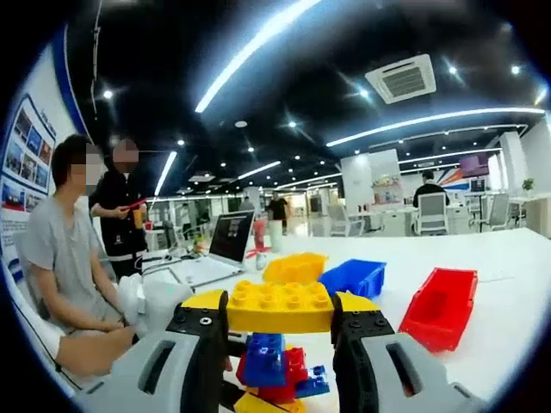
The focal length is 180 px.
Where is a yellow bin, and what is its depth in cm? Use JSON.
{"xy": [294, 268], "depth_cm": 46.7}
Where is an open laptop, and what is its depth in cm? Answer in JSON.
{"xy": [225, 241], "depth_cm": 82.3}
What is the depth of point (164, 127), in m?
2.710
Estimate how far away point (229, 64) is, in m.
1.465
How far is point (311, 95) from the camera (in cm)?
240.6
